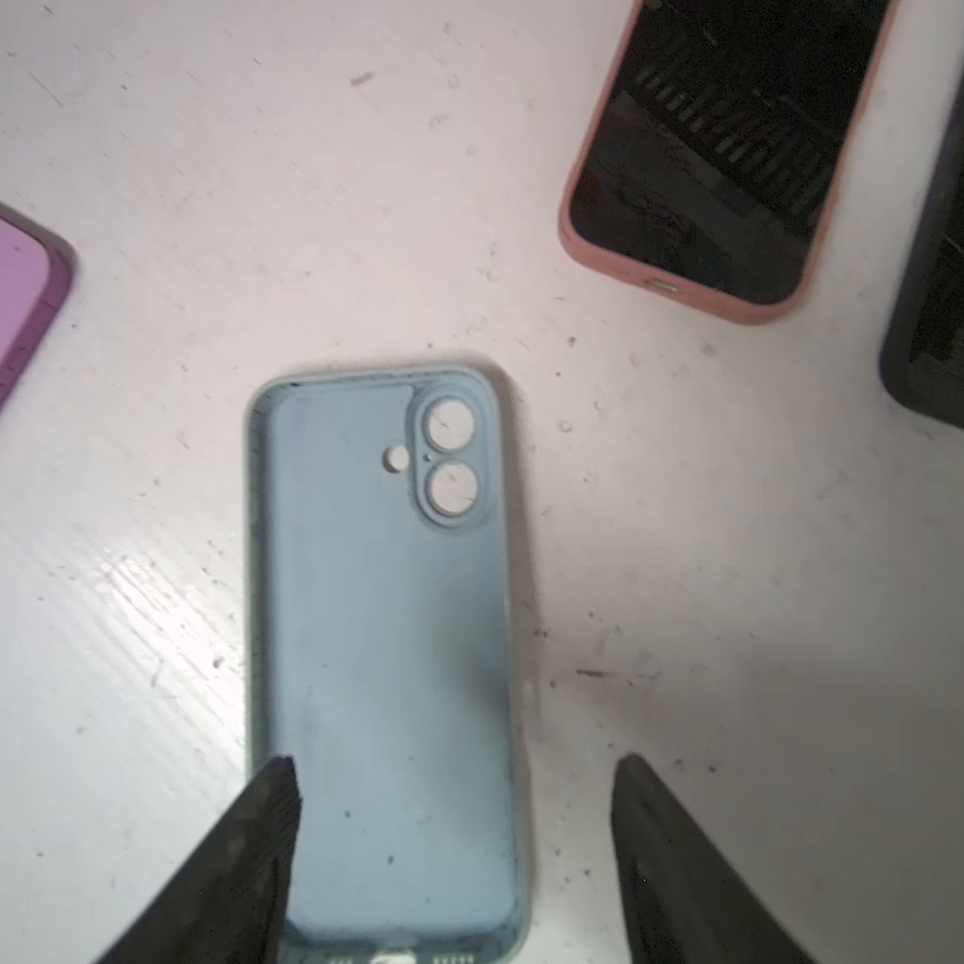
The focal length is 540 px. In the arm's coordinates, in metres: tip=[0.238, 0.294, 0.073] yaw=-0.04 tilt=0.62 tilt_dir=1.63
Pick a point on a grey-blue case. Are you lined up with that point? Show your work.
Grey-blue case: at (381, 627)
Going straight down, the gripper lands at: (466, 697)
Error right in the picture ≈ -0.025 m
Error up in the picture ≈ 0.018 m
Picture right, in the arm's axes = (cos(yaw), sin(yaw)) = (cos(-0.04), sin(-0.04)) = (0.999, -0.040)
Picture up, in the arm's axes = (-sin(yaw), cos(yaw)) = (0.040, 0.999)
Move = error right × picture right + error up × picture up = -0.025 × (0.999, -0.040) + 0.018 × (0.040, 0.999) = (-0.024, 0.019) m
Target = tip + move = (0.238, 0.294) + (-0.024, 0.019) = (0.214, 0.313) m
Length of the move = √((-0.024)² + 0.019²) = 0.031 m
Lined up (within 0.02 m)? 0.031 ≥ 0.02, so no
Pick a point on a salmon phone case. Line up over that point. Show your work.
Salmon phone case: at (756, 145)
Going straight down, the gripper lands at: (466, 697)
Error right in the picture ≈ 0.087 m
Error up in the picture ≈ 0.148 m
Picture right, in the arm's axes = (cos(yaw), sin(yaw)) = (cos(-0.04), sin(-0.04)) = (0.999, -0.040)
Picture up, in the arm's axes = (-sin(yaw), cos(yaw)) = (0.040, 0.999)
Move = error right × picture right + error up × picture up = 0.087 × (0.999, -0.040) + 0.148 × (0.040, 0.999) = (0.093, 0.144) m
Target = tip + move = (0.238, 0.294) + (0.093, 0.144) = (0.331, 0.438) m
Length of the move = √(0.093² + 0.144²) = 0.171 m
Lined up to begin with (within 0.02 m)? 0.171 ≥ 0.02, so no
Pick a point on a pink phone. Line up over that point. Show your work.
Pink phone: at (696, 206)
Going straight down, the gripper lands at: (466, 697)
Error right in the picture ≈ 0.069 m
Error up in the picture ≈ 0.131 m
Picture right, in the arm's axes = (cos(yaw), sin(yaw)) = (cos(-0.04), sin(-0.04)) = (0.999, -0.040)
Picture up, in the arm's axes = (-sin(yaw), cos(yaw)) = (0.040, 0.999)
Move = error right × picture right + error up × picture up = 0.069 × (0.999, -0.040) + 0.131 × (0.040, 0.999) = (0.074, 0.128) m
Target = tip + move = (0.238, 0.294) + (0.074, 0.128) = (0.312, 0.422) m
Length of the move = √(0.074² + 0.128²) = 0.148 m
Lined up to begin with (within 0.02 m)? 0.148 ≥ 0.02, so no
